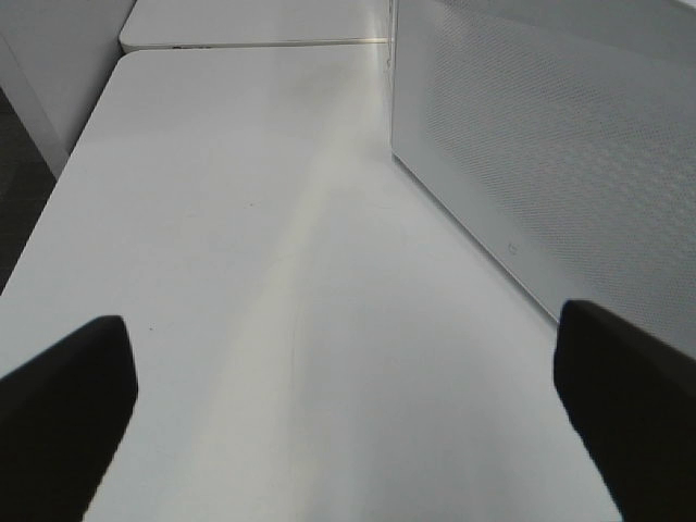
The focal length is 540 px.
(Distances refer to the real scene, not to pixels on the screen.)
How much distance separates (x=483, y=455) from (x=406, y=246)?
0.601ft

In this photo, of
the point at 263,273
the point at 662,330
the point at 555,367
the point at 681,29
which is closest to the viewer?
the point at 555,367

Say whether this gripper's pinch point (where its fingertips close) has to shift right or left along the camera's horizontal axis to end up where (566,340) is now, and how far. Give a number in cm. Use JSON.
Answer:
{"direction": "right", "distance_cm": 4.8}

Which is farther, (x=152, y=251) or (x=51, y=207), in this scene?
(x=51, y=207)

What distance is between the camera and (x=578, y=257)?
35.5 cm

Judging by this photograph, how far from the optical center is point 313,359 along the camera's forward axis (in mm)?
403

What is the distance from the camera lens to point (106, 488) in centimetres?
34.9

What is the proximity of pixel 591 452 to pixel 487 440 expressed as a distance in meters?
0.268

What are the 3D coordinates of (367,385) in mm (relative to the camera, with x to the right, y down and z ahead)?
(15, 107, 388)

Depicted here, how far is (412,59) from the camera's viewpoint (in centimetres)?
44.2

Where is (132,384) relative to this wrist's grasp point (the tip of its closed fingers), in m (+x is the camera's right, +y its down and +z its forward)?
(-0.048, 0.001, 0.001)

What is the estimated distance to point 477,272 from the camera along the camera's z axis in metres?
0.449

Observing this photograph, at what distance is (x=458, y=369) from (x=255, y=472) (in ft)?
0.517

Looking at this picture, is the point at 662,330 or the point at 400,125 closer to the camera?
the point at 662,330

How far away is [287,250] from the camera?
0.475 metres

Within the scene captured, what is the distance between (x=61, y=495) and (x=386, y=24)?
2.368 ft

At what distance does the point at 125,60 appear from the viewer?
2.282 feet

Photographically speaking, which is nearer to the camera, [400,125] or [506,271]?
[506,271]

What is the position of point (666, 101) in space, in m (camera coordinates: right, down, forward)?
(0.150, -0.064, 0.254)

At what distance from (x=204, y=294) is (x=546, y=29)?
316 millimetres

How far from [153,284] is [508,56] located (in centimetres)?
32.8

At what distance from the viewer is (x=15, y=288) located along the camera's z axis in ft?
1.506

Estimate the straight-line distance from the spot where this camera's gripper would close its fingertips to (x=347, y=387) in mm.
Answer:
277

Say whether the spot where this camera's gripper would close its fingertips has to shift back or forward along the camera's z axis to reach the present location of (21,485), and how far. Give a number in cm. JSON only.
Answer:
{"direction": "back", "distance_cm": 3.9}

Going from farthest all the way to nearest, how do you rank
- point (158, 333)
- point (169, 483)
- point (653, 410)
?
point (158, 333)
point (169, 483)
point (653, 410)

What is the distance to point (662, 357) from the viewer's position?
9.3 centimetres

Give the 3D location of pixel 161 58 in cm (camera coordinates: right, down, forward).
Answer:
(-23.7, -23.0, 69.6)
